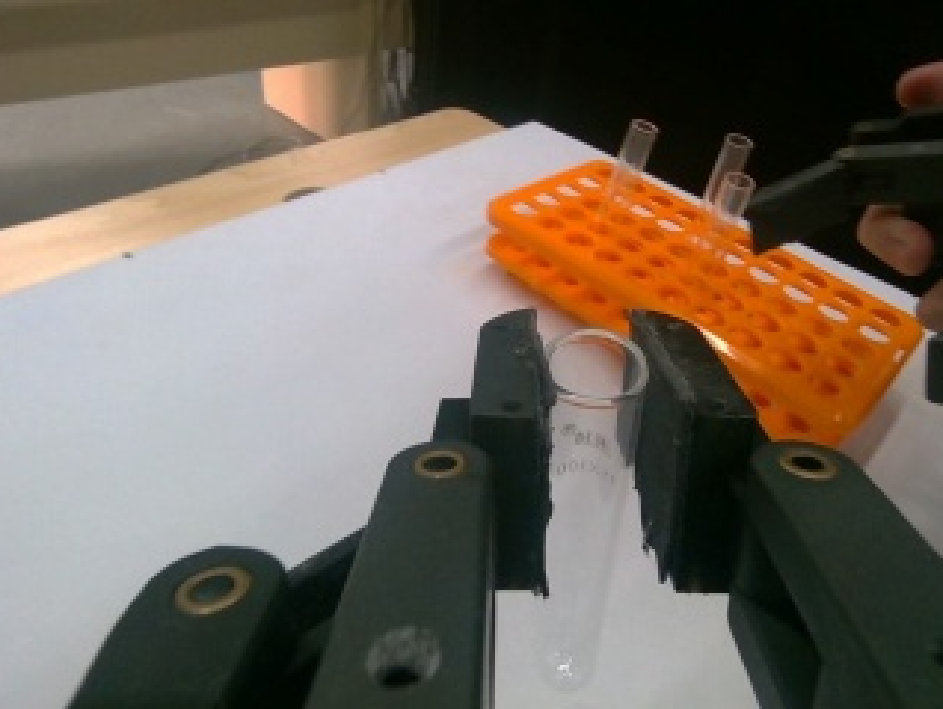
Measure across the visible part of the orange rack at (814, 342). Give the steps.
Actual size ≈ 23.9 cm
Edge pixels: (499, 199), (878, 395)
Apparent size = √((878 - 499)² + (395 - 199)²) = 427 px
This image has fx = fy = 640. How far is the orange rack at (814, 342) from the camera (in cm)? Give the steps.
Distance = focal length × actual size / apparent size = 640 × 23.9 / 427 = 35.8 cm
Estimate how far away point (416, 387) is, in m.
0.335
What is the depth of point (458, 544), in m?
0.061
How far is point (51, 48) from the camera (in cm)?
125.3
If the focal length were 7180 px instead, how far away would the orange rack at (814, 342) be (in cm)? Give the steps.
Distance = focal length × actual size / apparent size = 7180 × 23.9 / 427 = 401.9 cm
